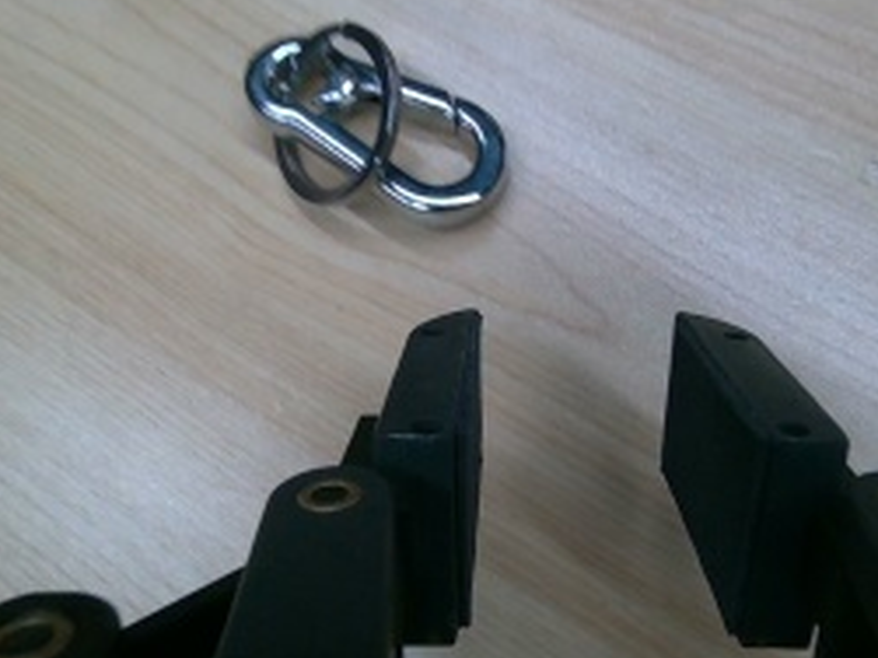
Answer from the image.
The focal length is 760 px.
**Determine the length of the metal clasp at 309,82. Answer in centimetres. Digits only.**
4.9

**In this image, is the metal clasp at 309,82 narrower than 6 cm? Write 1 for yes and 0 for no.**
1

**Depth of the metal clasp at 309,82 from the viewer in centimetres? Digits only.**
13.5

